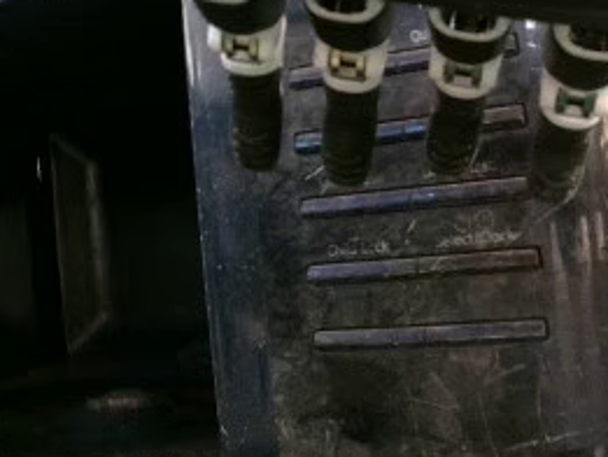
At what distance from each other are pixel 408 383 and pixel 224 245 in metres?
0.06

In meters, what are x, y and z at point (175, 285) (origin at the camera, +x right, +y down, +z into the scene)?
(-0.090, 0.040, 0.607)

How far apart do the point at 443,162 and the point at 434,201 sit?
0.041 feet

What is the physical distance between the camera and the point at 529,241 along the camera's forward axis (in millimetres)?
206

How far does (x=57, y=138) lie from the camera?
1.971ft

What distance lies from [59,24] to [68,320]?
31.9 centimetres

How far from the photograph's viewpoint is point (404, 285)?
21.9cm

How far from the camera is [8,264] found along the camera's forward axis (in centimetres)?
58.6

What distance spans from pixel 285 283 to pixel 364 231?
1.05 inches

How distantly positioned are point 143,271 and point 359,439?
414 mm

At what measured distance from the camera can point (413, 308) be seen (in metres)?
0.22

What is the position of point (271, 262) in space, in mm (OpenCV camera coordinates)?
(-9, 9, 234)

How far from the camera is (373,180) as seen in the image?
22.0 centimetres

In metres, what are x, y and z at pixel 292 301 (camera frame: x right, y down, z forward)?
(-0.003, 0.020, 0.232)

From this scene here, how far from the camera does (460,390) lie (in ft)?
0.70

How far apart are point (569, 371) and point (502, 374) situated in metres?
0.02

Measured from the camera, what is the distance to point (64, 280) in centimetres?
62.2

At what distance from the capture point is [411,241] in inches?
8.55
